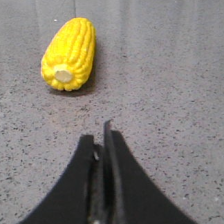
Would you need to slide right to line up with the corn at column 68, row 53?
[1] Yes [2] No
2
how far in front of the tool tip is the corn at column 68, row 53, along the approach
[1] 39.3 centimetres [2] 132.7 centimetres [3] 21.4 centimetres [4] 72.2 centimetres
3
